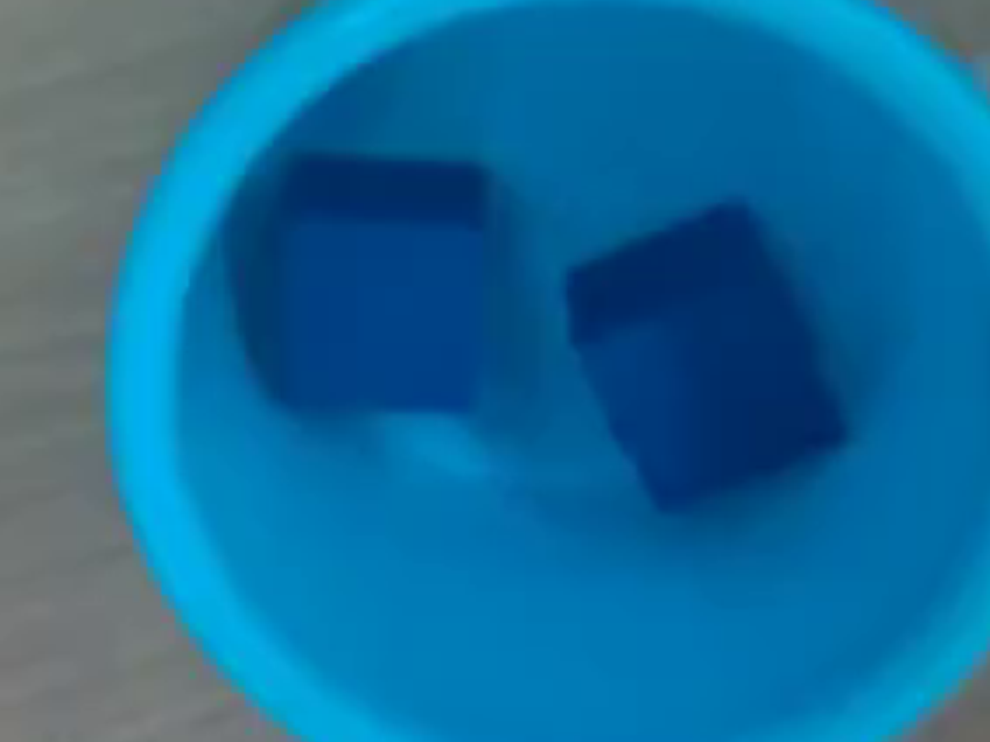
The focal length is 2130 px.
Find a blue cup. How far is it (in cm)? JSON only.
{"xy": [460, 603], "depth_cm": 26.9}
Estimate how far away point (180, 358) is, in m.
0.229
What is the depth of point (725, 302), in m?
0.261
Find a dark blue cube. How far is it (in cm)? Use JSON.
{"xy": [690, 334], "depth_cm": 26.2}
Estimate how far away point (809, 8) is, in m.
0.206
